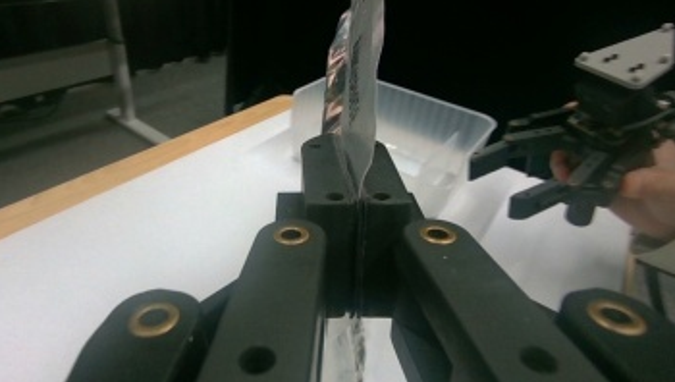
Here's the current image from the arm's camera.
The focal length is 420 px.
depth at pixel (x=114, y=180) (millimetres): 491
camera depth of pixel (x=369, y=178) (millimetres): 95
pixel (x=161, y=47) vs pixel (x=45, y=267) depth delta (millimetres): 2049
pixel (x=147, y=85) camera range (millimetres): 2256
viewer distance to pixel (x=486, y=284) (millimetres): 65
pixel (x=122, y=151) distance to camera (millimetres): 1726
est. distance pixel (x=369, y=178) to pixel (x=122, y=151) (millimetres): 1882
